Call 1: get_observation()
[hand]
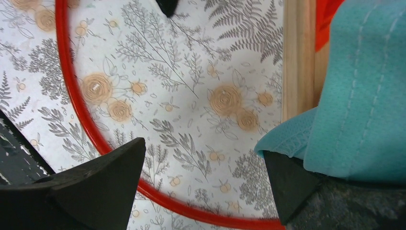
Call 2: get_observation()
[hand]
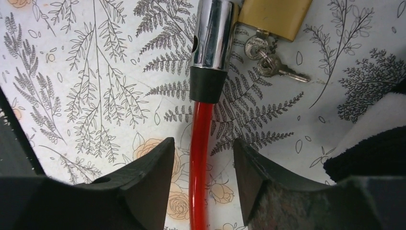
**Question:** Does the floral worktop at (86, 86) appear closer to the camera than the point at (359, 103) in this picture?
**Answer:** no

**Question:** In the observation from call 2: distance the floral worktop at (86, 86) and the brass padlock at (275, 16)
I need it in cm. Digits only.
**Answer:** 14.9

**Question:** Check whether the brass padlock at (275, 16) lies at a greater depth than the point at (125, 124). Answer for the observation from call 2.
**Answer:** no

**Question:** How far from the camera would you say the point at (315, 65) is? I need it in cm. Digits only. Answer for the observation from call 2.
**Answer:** 13.2

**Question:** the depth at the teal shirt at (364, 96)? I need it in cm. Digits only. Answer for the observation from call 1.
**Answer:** 6.5

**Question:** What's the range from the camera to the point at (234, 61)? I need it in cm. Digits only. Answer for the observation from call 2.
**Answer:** 14.1

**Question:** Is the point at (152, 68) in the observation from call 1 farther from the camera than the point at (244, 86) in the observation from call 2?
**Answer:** yes

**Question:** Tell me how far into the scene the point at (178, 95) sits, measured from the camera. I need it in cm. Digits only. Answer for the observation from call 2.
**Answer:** 15.3

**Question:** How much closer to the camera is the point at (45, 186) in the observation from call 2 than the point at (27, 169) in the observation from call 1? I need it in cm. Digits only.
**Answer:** 22.8

